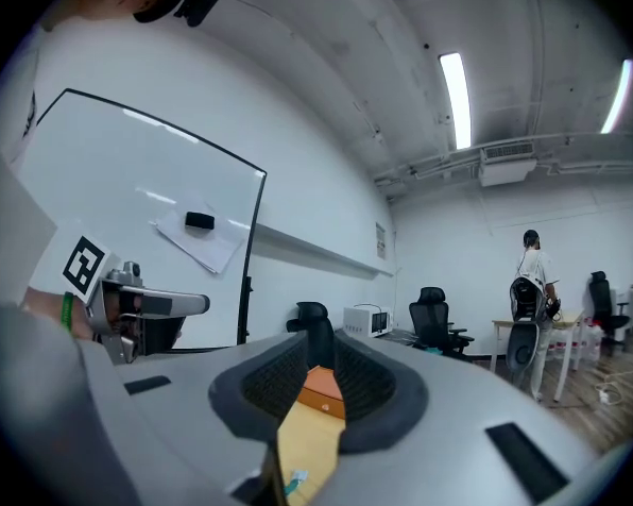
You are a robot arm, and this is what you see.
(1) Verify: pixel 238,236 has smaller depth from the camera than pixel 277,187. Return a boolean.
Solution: true
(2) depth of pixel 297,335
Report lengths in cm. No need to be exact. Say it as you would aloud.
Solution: ten centimetres
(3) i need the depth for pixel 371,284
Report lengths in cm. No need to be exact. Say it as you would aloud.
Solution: two hundred thirty centimetres
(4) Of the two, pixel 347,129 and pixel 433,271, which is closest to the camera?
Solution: pixel 347,129
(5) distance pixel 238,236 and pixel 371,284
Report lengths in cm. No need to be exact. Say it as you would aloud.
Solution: two hundred seven centimetres
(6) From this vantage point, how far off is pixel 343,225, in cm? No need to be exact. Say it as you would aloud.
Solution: one hundred sixty-four centimetres
